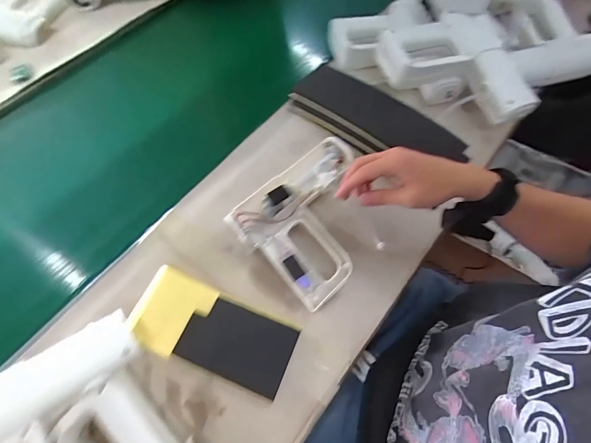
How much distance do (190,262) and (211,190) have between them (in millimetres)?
115

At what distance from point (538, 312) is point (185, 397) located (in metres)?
0.392

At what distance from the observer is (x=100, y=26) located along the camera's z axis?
29.37 inches

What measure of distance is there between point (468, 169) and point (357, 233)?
0.555ft

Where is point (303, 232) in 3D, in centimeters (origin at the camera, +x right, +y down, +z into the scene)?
(1.2, 1.6, 51.0)

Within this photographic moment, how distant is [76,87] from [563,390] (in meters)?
0.902

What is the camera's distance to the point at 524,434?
9.94 inches

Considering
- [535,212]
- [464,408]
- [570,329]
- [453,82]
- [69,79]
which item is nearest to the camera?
[570,329]

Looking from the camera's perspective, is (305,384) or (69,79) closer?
(305,384)

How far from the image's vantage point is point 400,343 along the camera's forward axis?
1.820 feet

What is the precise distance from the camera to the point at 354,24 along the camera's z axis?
0.615 m

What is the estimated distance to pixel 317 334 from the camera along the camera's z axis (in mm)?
450

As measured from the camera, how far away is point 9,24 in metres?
0.693

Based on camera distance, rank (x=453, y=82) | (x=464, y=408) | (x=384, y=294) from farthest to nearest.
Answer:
(x=453, y=82) > (x=384, y=294) > (x=464, y=408)

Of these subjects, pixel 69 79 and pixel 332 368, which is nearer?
pixel 332 368

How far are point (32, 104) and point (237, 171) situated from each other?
19.40 inches

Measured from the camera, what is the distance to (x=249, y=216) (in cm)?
49.7

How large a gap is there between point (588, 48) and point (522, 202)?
1.342ft

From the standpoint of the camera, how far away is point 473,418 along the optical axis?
320mm

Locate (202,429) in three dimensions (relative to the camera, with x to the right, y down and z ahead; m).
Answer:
(-0.111, 0.246, 0.408)

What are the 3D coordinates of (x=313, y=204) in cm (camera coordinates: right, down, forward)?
(2.7, -2.6, 52.5)

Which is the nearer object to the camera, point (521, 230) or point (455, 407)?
point (455, 407)

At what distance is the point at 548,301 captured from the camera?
298 millimetres
